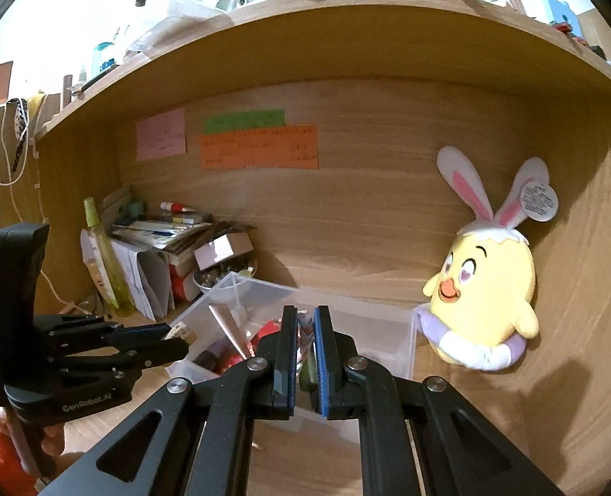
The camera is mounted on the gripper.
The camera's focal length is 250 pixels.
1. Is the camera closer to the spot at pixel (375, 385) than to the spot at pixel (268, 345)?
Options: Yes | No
Yes
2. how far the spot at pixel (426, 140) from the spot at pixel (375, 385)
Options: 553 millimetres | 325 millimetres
325 millimetres
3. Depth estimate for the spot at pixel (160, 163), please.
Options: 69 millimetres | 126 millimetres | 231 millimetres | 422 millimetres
422 millimetres
